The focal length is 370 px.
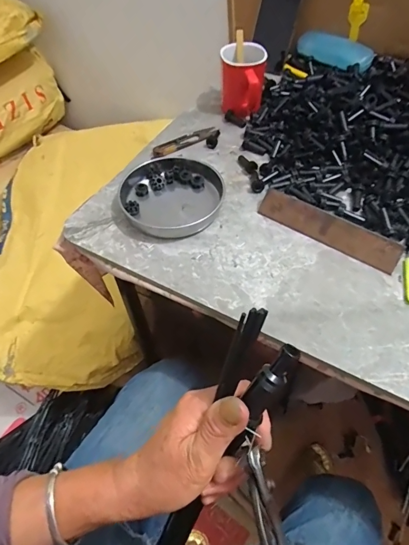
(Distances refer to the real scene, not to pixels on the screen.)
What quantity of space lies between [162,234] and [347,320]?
248 millimetres

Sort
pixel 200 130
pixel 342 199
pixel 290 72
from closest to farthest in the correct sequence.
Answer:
pixel 342 199 < pixel 200 130 < pixel 290 72

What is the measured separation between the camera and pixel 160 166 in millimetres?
557

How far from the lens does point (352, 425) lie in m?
1.097

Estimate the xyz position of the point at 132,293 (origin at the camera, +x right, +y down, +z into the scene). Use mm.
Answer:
(-137, 39, 700)

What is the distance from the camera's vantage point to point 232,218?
505 mm

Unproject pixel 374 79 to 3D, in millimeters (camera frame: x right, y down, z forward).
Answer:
(289, -329, 629)

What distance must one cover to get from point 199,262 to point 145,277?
7.0cm

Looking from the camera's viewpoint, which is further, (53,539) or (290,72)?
(290,72)

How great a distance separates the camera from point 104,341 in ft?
2.948

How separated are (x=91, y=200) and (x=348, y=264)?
1.190 feet

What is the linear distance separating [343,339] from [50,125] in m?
1.228

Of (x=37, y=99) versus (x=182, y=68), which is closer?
(x=37, y=99)

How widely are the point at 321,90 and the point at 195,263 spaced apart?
0.406 metres

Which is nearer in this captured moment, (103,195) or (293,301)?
(293,301)

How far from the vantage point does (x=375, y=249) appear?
1.464 ft

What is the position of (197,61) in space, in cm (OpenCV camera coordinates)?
(-2.8, -79.3, 138.8)

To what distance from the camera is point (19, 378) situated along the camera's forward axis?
902 millimetres

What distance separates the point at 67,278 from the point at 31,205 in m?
0.275

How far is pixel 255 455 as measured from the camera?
244mm

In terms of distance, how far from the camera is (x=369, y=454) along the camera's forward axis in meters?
1.057

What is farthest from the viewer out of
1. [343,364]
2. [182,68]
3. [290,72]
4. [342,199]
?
[182,68]

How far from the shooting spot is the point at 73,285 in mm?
951
